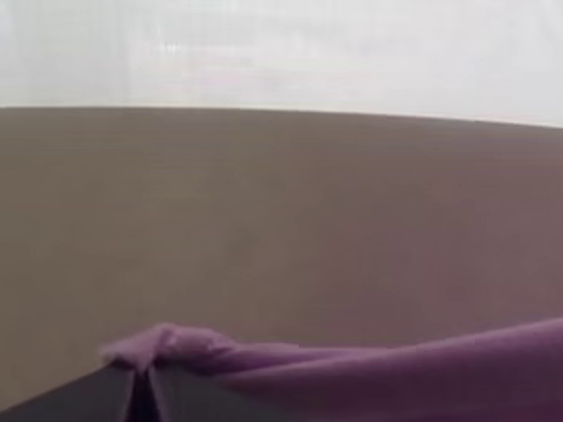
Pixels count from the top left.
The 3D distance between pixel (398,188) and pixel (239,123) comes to 0.069 m.
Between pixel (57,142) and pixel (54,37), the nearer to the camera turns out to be pixel (57,142).
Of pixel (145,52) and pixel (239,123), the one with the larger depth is pixel (145,52).
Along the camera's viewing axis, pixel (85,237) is 0.214 m out.
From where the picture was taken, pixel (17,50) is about 0.420 m away.
